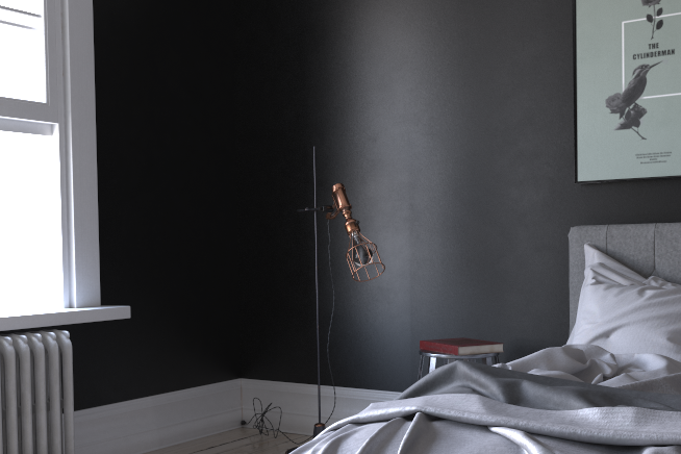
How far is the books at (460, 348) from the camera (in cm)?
472.3
